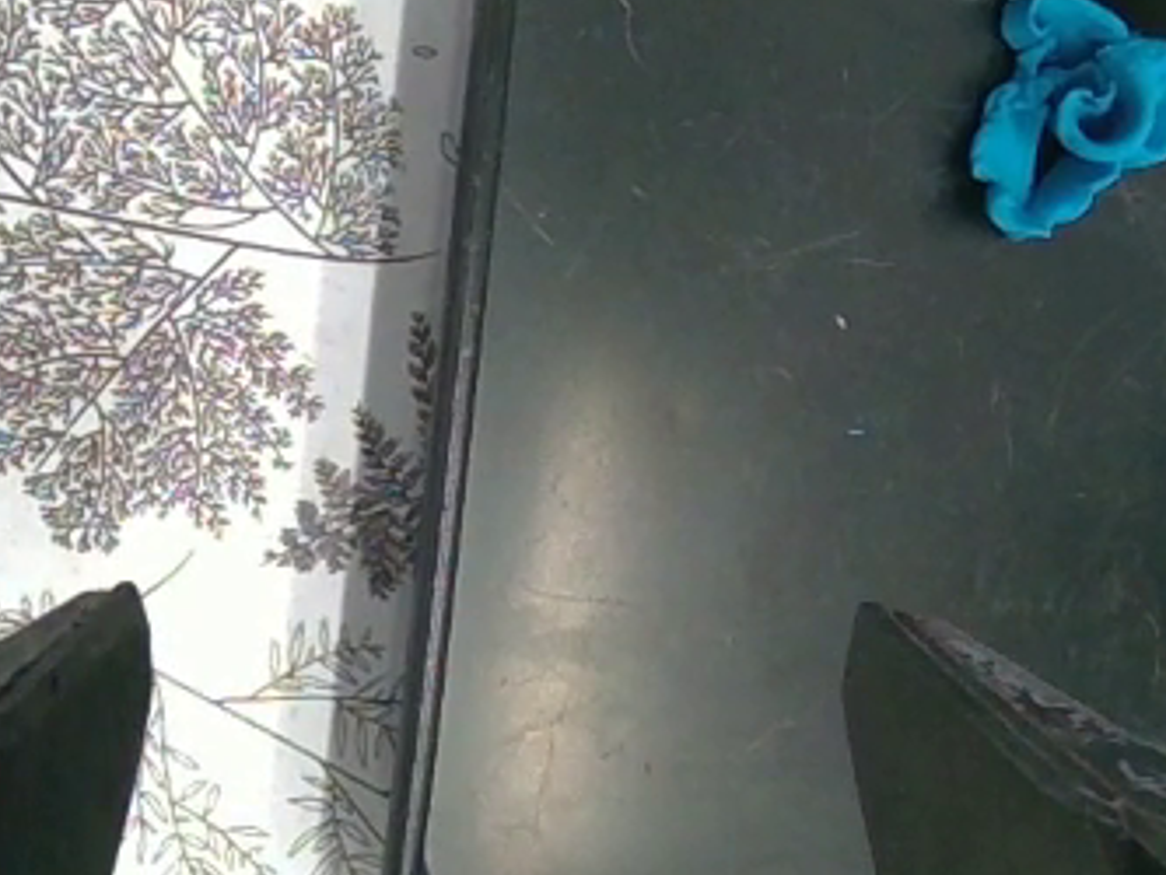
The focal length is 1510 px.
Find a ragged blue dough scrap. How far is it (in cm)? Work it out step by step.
Location: (1094, 106)
Endpoints: (1060, 225), (1112, 10)
Size in the image = sqrt((1112 - 1060)^2 + (225 - 10)^2) = 221 px
Actual size ≈ 5.1 cm
Distance = focal length * actual size / size in the image = 1510 * 5.1 / 221 = 34.8 cm
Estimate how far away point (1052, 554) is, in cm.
37.6
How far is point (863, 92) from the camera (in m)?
0.331
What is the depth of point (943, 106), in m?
0.342
